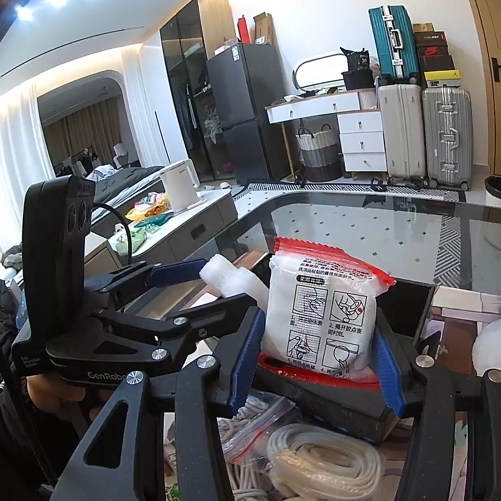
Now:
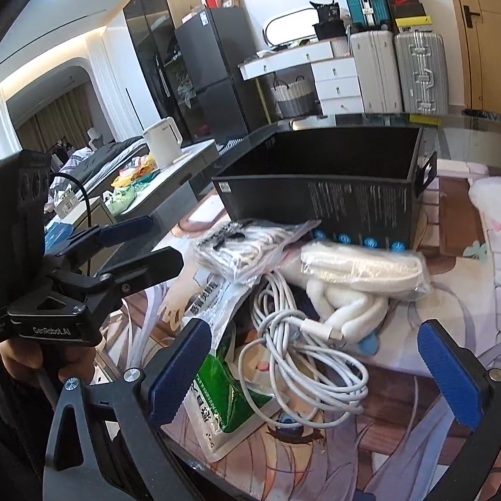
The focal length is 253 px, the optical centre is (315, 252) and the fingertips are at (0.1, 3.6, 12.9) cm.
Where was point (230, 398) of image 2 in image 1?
out of view
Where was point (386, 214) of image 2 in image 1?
[357, 425]
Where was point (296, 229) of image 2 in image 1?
[270, 402]
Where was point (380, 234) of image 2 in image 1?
[351, 429]
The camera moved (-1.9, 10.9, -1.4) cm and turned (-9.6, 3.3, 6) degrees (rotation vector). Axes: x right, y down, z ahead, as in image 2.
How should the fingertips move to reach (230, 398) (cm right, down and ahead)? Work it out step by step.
Match in image 1: out of view, so can't triangulate
Depth ≈ 12.0 cm
Right of the camera ≈ -4.8 cm
Down from the camera ≈ 8.3 cm
Offset = (right, down, depth) - fingertips = (-4.8, 8.3, 12.0) - (0.1, 3.6, 12.9) = (-4.9, 4.7, -0.9) cm
Would closing now pinch that exact spot? no
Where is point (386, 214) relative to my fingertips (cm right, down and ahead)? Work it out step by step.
Match in image 1: (357, 425)
Lens distortion: too large to triangulate
Depth ≈ 16.4 cm
Right of the camera ≈ 4.8 cm
Down from the camera ≈ -2.6 cm
Offset = (right, down, depth) - fingertips = (4.8, -2.6, 16.4) - (0.1, 3.6, 12.9) = (4.7, -6.2, 3.5) cm
Would closing now pinch that exact spot? no
